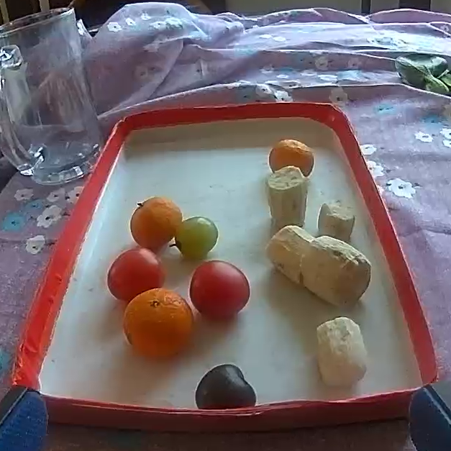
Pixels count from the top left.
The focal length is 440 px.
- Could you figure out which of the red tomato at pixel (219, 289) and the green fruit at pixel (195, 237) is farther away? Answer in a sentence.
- In terms of distance to the camera, between the red tomato at pixel (219, 289) and the green fruit at pixel (195, 237) the larger belongs to the green fruit.
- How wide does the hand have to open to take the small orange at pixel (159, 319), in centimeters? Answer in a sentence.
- The span of the small orange at pixel (159, 319) from edge to edge is 3.6 centimeters.
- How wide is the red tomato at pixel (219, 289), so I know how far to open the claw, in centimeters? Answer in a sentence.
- The true width of the red tomato at pixel (219, 289) is 3.3 centimeters.
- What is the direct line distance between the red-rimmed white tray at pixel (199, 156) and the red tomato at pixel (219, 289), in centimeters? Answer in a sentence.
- The straight-line distance between the red-rimmed white tray at pixel (199, 156) and the red tomato at pixel (219, 289) is 18.7 centimeters.
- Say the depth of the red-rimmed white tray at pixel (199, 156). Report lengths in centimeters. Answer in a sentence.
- The distance from the camera to the red-rimmed white tray at pixel (199, 156) is 38.7 centimeters.
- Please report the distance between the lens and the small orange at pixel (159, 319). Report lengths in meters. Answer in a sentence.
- The small orange at pixel (159, 319) appears at a camera distance of 0.218 meters.
